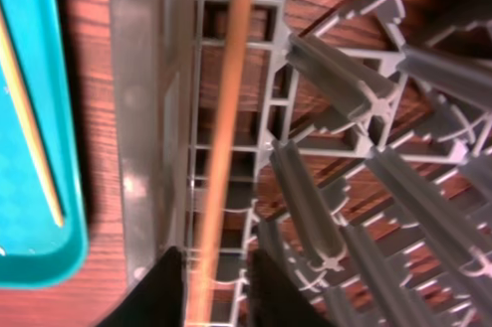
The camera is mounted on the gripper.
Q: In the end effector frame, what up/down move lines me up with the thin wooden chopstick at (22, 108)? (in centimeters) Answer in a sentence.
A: Move 1.9 centimeters up.
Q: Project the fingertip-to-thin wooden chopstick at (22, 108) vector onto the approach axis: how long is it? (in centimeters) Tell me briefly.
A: 8.8 centimeters or so.
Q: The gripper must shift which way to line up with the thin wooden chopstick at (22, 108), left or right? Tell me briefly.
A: The thin wooden chopstick at (22, 108)? left.
